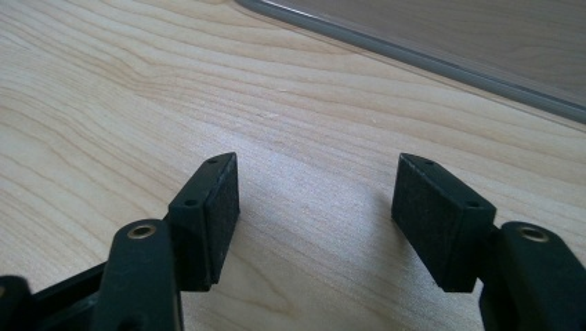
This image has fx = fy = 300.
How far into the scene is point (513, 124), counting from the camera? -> Approximately 5.0 in.
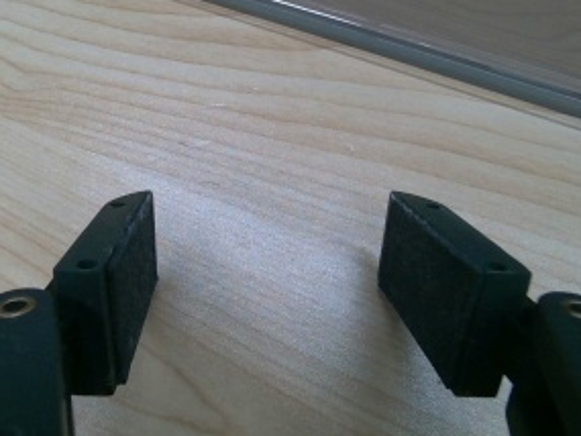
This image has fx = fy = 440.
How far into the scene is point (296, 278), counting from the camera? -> Approximately 4.3 in.
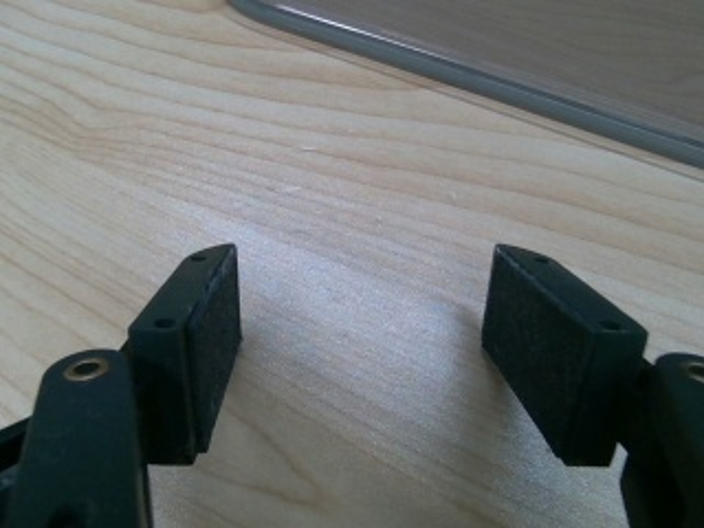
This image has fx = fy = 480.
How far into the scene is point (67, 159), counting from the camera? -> Approximately 5.1 in.
